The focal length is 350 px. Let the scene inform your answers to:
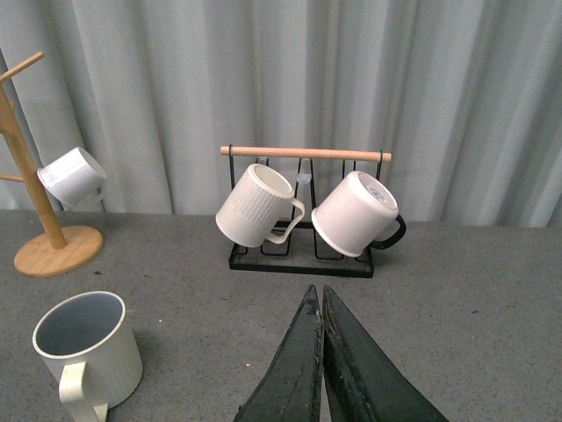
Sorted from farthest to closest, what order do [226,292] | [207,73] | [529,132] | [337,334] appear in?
[529,132] → [207,73] → [226,292] → [337,334]

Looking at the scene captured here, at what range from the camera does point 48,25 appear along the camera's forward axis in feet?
1.762

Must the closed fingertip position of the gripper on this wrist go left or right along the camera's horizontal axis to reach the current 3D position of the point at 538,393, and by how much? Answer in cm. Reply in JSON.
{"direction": "right", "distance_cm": 26.8}

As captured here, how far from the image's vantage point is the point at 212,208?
0.696 m

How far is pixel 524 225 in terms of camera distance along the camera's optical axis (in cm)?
67.9

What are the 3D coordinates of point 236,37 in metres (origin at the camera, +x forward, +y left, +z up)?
(0.539, 0.070, 0.276)

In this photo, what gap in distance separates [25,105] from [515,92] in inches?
31.69

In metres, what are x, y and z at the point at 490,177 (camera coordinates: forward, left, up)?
(0.638, -0.384, 0.070)

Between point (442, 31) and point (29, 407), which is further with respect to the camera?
point (442, 31)

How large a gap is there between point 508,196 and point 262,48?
1.746ft

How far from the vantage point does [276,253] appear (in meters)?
0.580

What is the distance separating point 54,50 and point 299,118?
1.340ft

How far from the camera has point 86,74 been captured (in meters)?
0.573

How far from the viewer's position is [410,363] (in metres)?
0.404

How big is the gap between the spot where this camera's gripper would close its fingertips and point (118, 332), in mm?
290

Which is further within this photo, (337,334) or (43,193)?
(43,193)

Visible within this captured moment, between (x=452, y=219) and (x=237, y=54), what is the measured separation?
523mm

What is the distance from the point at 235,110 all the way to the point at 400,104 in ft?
0.949

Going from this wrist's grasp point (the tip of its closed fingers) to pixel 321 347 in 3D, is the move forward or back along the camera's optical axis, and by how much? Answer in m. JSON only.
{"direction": "back", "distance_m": 0.020}

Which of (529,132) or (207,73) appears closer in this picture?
(207,73)

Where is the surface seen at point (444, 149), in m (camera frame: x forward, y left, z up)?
(0.612, -0.286, 0.115)

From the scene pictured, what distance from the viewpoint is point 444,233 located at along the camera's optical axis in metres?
0.650

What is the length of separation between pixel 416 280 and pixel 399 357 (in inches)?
6.08

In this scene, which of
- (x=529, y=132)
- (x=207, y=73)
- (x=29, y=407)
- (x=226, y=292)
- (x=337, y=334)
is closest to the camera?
(x=337, y=334)

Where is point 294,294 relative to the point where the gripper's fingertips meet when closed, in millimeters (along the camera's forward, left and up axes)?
(403, -10, -92)

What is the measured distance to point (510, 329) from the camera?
448mm

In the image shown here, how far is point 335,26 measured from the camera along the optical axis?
549mm
